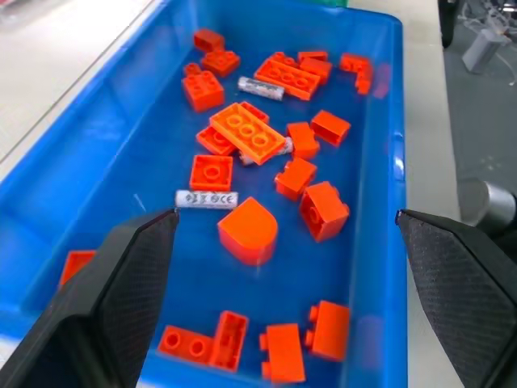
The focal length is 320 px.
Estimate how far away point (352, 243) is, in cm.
22.2
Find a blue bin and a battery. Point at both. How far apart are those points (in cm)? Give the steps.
Blue bin: at (111, 162), depth ≈ 25.2 cm
Battery: at (259, 88), depth ≈ 29.9 cm
Gap in the image plane ≈ 13.9 cm
Depth gap = 29.9 - 25.2 = 4.7 cm
Total distance = √(gap in the image plane² + depth gap²) = √(13.9² + 4.7²) = 14.7 cm
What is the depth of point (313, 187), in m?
0.216
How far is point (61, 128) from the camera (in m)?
0.200
